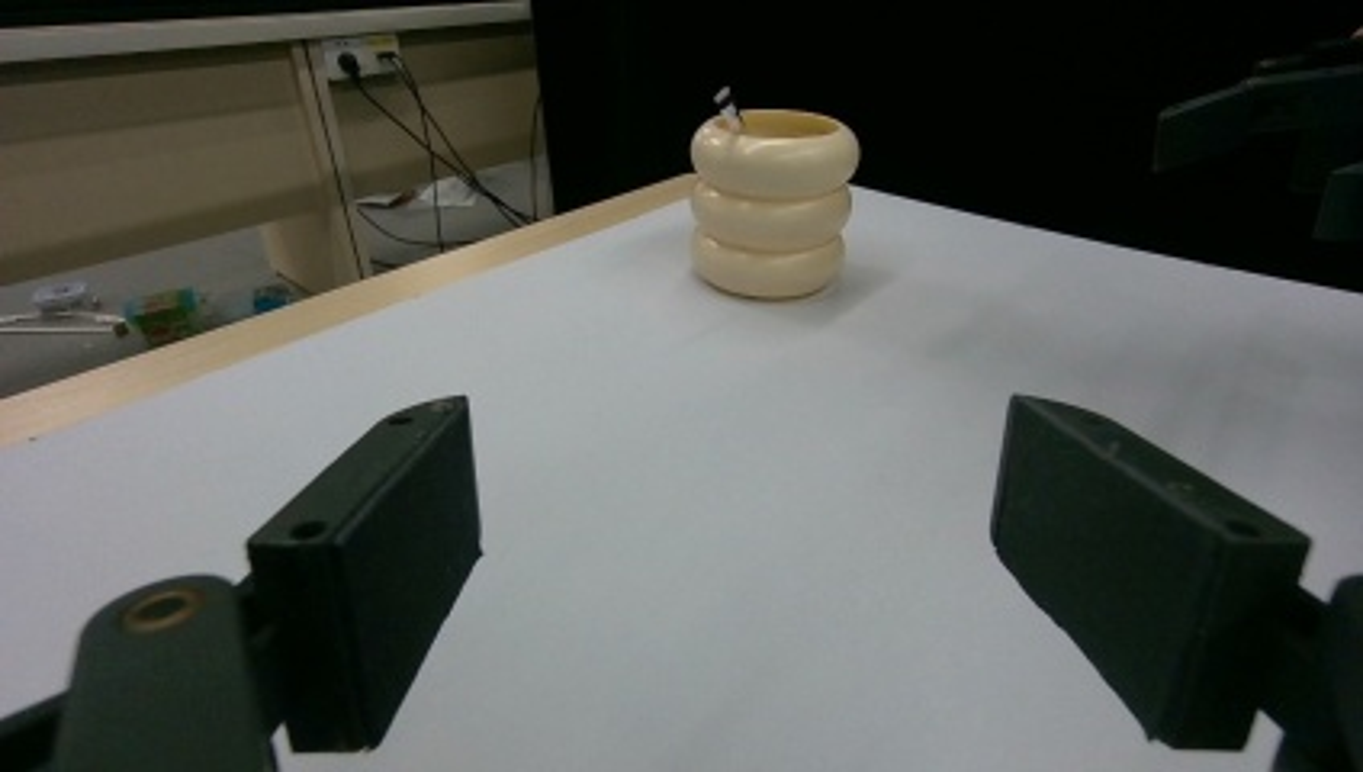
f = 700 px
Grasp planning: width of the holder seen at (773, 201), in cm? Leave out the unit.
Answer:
9.6
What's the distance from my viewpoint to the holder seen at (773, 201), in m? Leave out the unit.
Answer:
0.410
